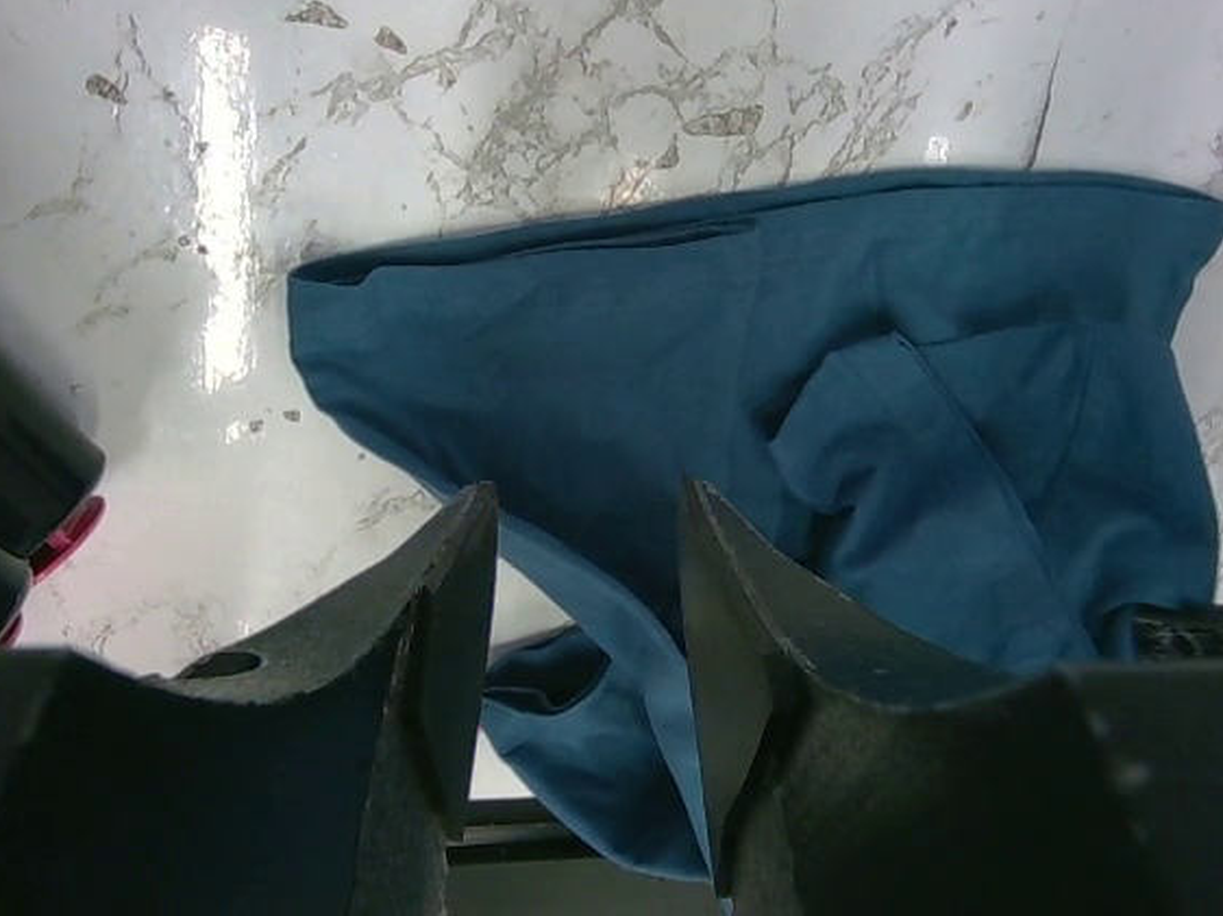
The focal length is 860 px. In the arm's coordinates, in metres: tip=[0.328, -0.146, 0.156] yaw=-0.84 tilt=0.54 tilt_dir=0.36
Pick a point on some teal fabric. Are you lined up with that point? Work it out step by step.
Teal fabric: pixel (912, 366)
Going straight down, the gripper lands at: (498, 297)
Error right in the image ≈ 0.148 m
Error up in the image ≈ -0.033 m
Image right, in the arm's axes = (cos(yaw), sin(yaw)) = (cos(-0.84), sin(-0.84)) = (0.667, -0.745)
Image up, in the arm's axes = (-sin(yaw), cos(yaw)) = (0.745, 0.667)
Move = error right * image right + error up * image up = 0.148 * (0.667, -0.745) + (-0.033) * (0.745, 0.667) = (0.074, -0.132) m
New position = tip + move = (0.328, -0.146) + (0.074, -0.132) = (0.402, -0.278) m
Distance to move = sqrt(0.074^2 + (-0.132)^2) = 0.151 m
Lined up (within 0.02 m)? 0.151 >= 0.02, so no
